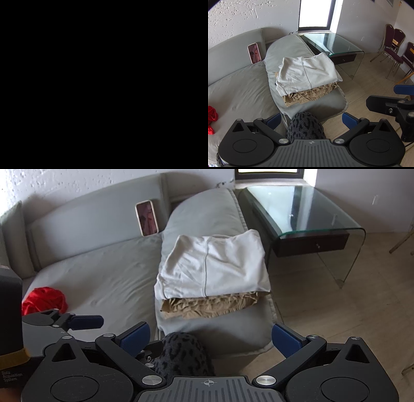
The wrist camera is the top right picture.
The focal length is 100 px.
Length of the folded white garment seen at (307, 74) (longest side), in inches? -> 10.9 inches.
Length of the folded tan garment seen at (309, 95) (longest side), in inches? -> 8.8 inches.
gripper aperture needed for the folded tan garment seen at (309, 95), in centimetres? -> I'd put it at 4.7 centimetres.
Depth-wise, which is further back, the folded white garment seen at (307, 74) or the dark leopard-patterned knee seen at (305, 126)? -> Farther: the folded white garment
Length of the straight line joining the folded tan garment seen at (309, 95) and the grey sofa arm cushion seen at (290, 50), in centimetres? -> My estimate is 37.4 centimetres.
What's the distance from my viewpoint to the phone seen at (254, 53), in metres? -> 0.598 metres from the camera.
